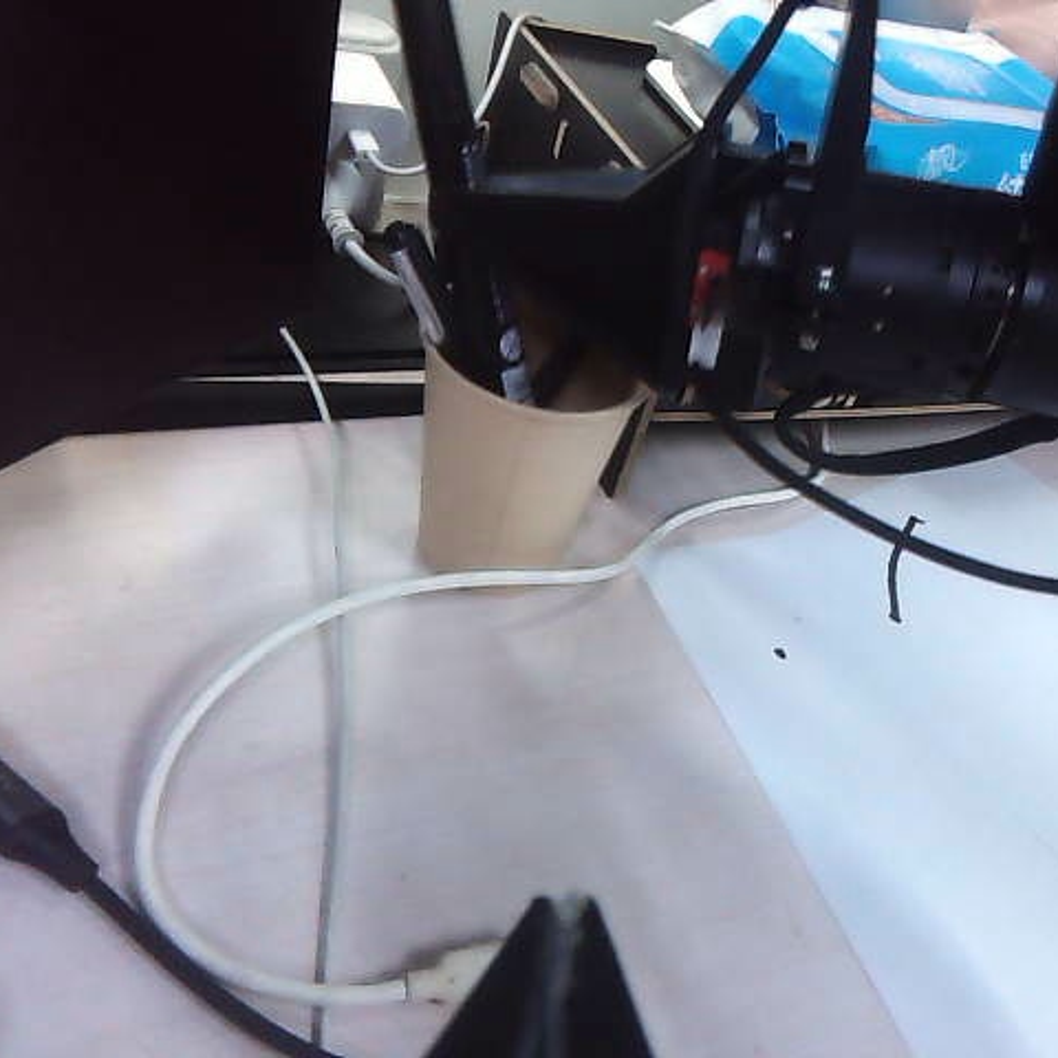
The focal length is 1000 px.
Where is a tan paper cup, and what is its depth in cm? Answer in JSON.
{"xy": [521, 472], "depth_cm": 32.1}
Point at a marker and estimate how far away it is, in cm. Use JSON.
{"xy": [417, 287], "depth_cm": 28.8}
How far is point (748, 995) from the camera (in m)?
0.283
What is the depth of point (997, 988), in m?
0.309
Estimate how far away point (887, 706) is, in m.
0.383
